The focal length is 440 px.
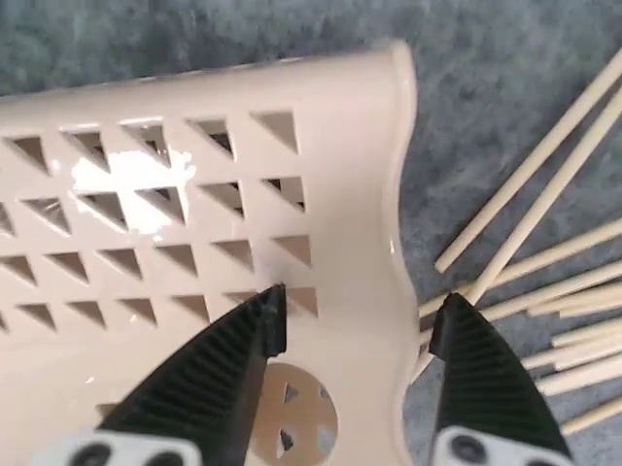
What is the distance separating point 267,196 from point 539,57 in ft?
0.38

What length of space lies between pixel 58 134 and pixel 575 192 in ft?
0.64

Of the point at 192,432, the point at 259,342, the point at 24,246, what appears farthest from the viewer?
the point at 24,246

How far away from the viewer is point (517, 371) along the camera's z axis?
0.316ft

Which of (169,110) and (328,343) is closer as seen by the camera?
(169,110)

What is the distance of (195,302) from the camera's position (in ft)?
0.48

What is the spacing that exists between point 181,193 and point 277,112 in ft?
0.13

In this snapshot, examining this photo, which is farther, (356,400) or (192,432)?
(356,400)

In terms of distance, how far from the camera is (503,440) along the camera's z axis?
0.08 m

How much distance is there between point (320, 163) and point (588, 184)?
125 mm

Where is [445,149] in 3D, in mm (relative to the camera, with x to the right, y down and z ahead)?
(51, -35, 180)

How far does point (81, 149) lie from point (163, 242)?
0.04 metres

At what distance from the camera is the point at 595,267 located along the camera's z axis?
201 millimetres

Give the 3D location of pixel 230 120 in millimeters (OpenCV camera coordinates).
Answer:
(-26, -32, 126)

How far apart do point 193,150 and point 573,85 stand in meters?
0.14

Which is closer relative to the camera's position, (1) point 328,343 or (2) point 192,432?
(2) point 192,432

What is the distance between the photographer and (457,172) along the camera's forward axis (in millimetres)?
184

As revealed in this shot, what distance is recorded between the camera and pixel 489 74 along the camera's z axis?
0.17 m

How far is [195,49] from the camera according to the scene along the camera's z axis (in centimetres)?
16.8

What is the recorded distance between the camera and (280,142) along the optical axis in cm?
12.7

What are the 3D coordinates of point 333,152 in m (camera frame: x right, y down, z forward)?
(0.004, -0.024, 0.128)

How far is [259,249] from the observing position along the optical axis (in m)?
0.14

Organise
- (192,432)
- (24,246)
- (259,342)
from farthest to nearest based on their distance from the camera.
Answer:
(24,246), (259,342), (192,432)
